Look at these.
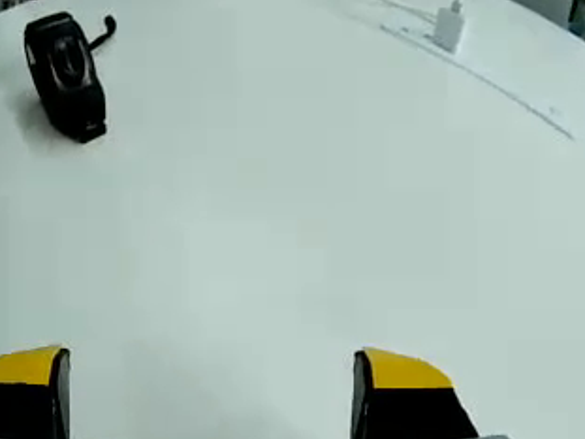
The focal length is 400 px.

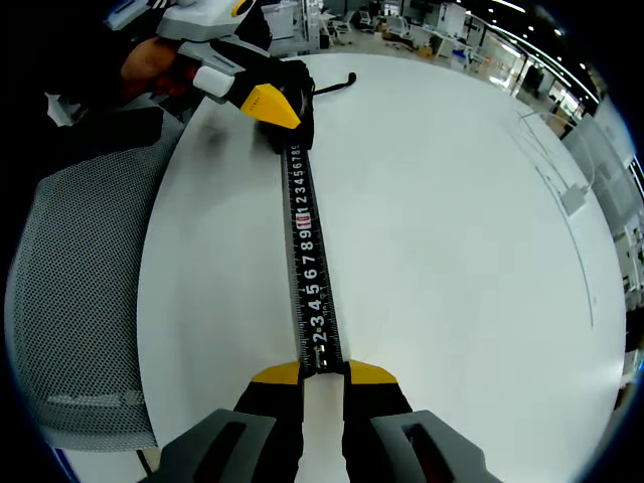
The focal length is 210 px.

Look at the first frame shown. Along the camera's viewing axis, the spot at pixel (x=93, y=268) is 8.2 inches out.
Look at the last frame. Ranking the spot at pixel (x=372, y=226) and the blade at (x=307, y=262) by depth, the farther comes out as the spot at pixel (x=372, y=226).
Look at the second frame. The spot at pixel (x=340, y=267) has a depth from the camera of 6.0 inches.
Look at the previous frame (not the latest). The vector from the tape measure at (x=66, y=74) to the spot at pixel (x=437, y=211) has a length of 11.5 inches.
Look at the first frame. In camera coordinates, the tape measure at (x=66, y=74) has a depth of 9.9 inches.
